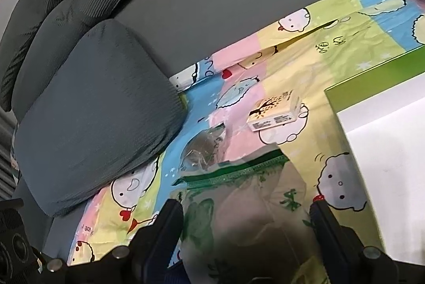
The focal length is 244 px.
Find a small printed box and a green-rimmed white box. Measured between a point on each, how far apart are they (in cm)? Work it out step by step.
Small printed box: at (274, 113), depth ~ 32.8 cm
Green-rimmed white box: at (405, 129), depth ~ 22.2 cm
Difference across the image ~ 13.5 cm
Depth difference = 32.8 - 22.2 = 10.6 cm
Straight-line distance = sqrt(difference across the image**2 + depth difference**2) = sqrt(13.5**2 + 10.6**2) = 17.2 cm
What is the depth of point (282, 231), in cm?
9.3
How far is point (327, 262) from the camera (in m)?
0.082
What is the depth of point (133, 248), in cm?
7.5
